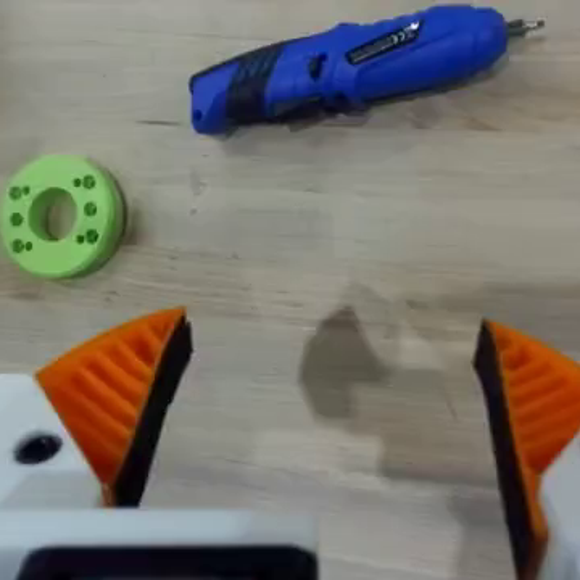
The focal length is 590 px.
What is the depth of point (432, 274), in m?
0.384
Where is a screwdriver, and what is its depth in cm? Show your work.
Pixel: (342, 65)
Endpoints: (191, 100), (542, 25)
Apparent span = √((542 − 191)² + (100 − 25)²) = 359 px
True span ≈ 23.4 cm
Depth = focal length × true span / apparent span = 590 × 23.4 / 359 = 38.5 cm
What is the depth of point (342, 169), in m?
0.400
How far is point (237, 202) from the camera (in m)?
0.412
